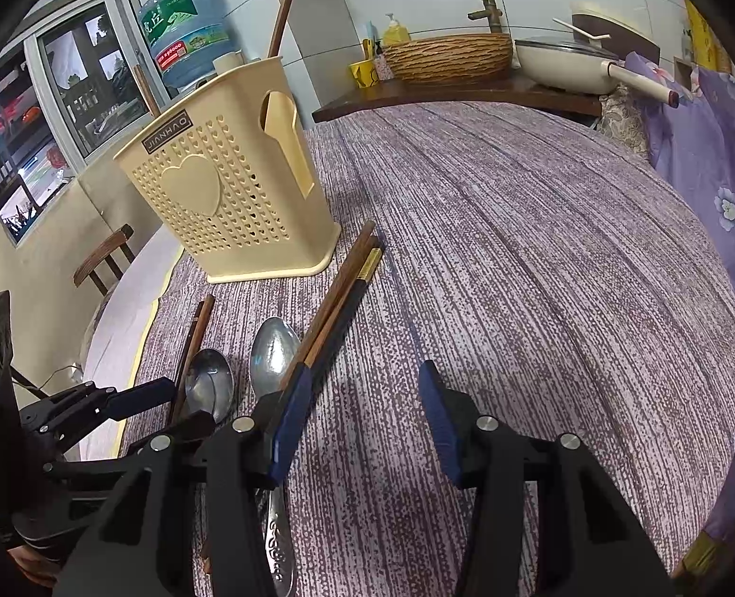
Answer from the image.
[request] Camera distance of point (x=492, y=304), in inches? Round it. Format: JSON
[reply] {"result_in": 6}
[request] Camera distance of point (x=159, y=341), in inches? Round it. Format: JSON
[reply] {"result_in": 9}
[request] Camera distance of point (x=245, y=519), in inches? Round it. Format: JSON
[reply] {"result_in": 2}
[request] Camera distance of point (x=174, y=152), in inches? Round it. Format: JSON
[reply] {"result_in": 6}
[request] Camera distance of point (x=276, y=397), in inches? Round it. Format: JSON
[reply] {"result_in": 4}
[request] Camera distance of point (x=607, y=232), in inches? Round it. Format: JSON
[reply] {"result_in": 6}
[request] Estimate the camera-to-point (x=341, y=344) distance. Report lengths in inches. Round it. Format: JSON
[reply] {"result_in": 7}
